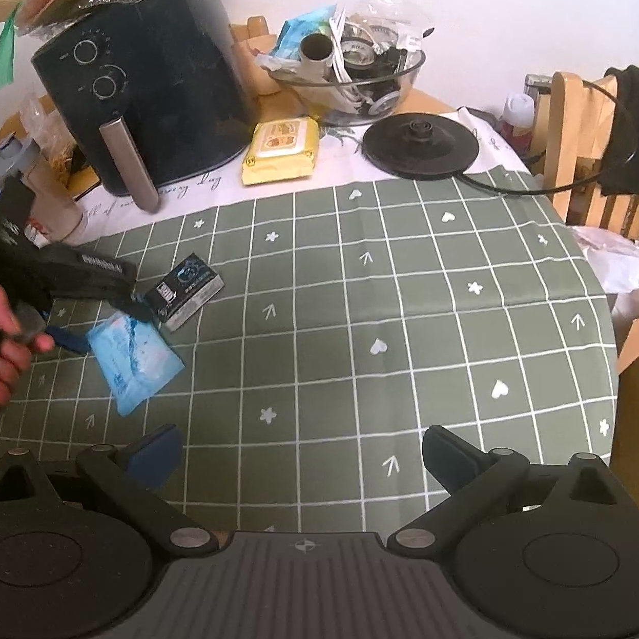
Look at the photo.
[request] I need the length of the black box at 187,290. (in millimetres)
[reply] About 75 millimetres.
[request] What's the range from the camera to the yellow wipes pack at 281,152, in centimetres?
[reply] About 43.2 centimetres.
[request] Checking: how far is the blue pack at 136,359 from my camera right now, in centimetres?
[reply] About 34.6 centimetres.
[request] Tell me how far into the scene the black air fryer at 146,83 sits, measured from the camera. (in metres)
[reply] About 0.356 metres.
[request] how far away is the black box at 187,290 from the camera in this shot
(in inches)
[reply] About 14.3 inches.
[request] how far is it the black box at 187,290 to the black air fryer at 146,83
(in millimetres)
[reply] About 266 millimetres.
